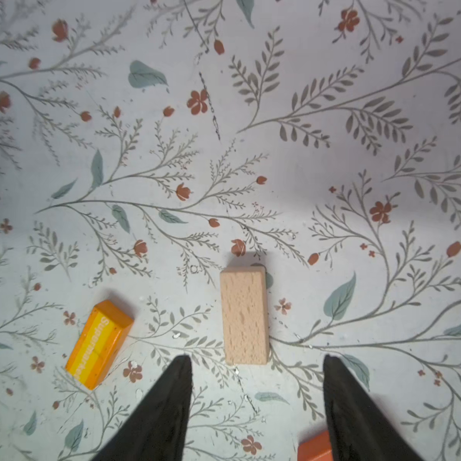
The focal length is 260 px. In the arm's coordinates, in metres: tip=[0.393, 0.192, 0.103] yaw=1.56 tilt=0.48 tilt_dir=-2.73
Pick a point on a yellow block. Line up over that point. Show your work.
Yellow block: at (107, 329)
Going straight down, the gripper lands at: (281, 297)
Offset right in the picture ≈ -0.128 m
Offset up in the picture ≈ -0.024 m
Picture right, in the arm's axes = (cos(yaw), sin(yaw)) = (cos(1.56), sin(1.56)) = (0.011, 1.000)
Picture up, in the arm's axes = (-sin(yaw), cos(yaw)) = (-1.000, 0.011)
Move = offset right × picture right + offset up × picture up = -0.128 × (0.011, 1.000) + (-0.024) × (-1.000, 0.011) = (0.023, -0.128) m
Target = tip + move = (0.393, 0.192) + (0.023, -0.128) = (0.416, 0.064) m
Distance to move = √(0.023² + (-0.128)²) = 0.130 m
Already lined up (within 0.02 m)? 0.130 ≥ 0.02, so no
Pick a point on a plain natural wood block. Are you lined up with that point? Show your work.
Plain natural wood block: at (242, 281)
Going straight down, the gripper lands at: (281, 297)
Offset right in the picture ≈ -0.023 m
Offset up in the picture ≈ 0.014 m
Picture right, in the arm's axes = (cos(yaw), sin(yaw)) = (cos(1.56), sin(1.56)) = (0.011, 1.000)
Picture up, in the arm's axes = (-sin(yaw), cos(yaw)) = (-1.000, 0.011)
Move = offset right × picture right + offset up × picture up = -0.023 × (0.011, 1.000) + 0.014 × (-1.000, 0.011) = (-0.014, -0.023) m
Target = tip + move = (0.393, 0.192) + (-0.014, -0.023) = (0.379, 0.169) m
Distance to move = √((-0.014)² + (-0.023)²) = 0.027 m
Lined up (within 0.02 m)? 0.027 ≥ 0.02, so no
